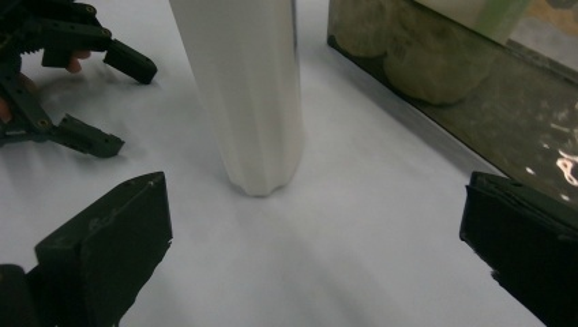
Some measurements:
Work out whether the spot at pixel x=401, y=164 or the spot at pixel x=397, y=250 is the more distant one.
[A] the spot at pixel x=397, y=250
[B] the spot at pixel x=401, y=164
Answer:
[B] the spot at pixel x=401, y=164
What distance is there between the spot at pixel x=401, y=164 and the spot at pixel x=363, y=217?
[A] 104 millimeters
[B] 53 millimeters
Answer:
[B] 53 millimeters
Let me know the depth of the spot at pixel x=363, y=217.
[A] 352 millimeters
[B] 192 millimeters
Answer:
[B] 192 millimeters
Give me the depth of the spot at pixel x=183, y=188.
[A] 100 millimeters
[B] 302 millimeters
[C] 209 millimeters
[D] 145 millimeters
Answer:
[C] 209 millimeters
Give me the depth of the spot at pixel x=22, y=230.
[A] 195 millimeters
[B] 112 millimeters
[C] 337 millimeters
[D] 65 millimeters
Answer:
[A] 195 millimeters
